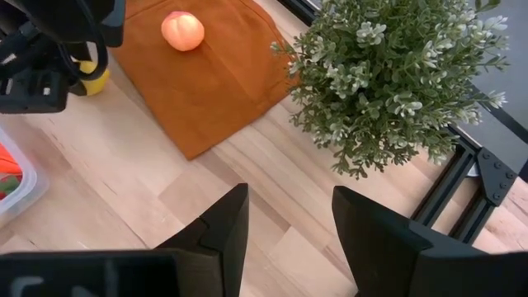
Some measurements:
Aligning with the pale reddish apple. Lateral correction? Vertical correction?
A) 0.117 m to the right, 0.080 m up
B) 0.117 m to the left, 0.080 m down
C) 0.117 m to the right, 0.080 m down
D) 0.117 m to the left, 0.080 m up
D) 0.117 m to the left, 0.080 m up

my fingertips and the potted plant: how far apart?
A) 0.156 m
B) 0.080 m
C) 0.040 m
A) 0.156 m

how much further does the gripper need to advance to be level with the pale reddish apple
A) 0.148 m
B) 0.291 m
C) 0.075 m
B) 0.291 m

